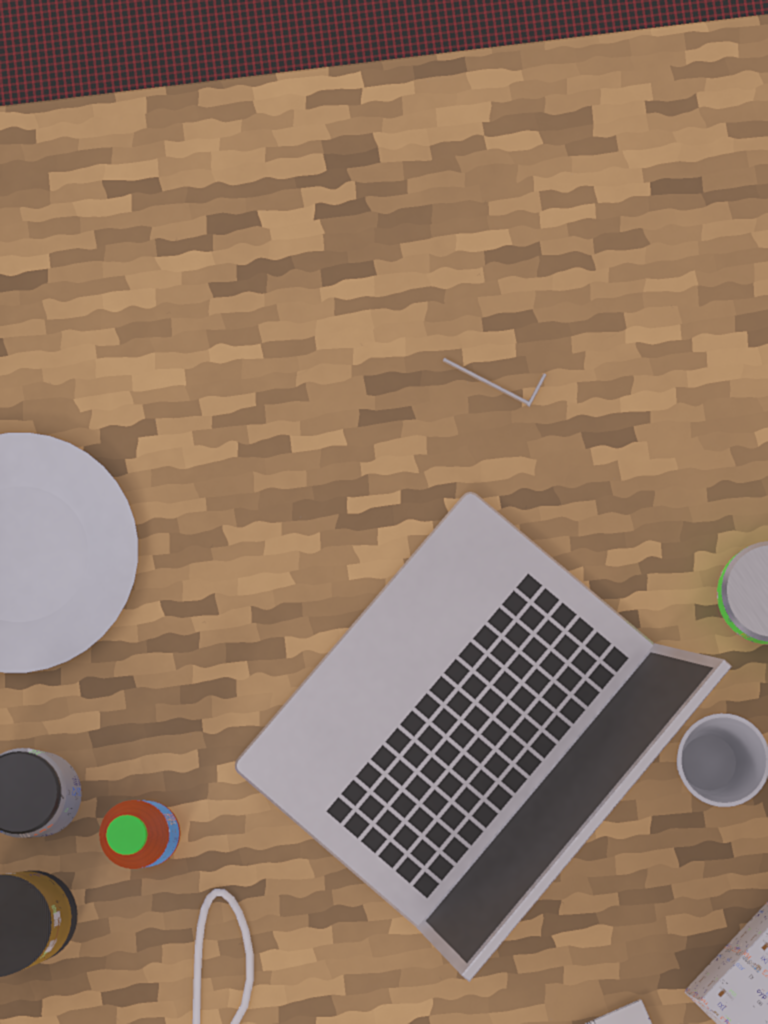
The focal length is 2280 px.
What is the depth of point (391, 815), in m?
1.908
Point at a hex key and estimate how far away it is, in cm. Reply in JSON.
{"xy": [498, 387], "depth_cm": 196.6}
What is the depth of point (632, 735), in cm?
179.2
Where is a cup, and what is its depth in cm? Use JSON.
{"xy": [723, 760], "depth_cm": 192.3}
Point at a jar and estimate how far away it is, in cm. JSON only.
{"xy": [36, 793], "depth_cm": 180.7}
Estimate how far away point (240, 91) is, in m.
2.005
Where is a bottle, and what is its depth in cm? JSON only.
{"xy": [139, 834], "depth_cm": 175.4}
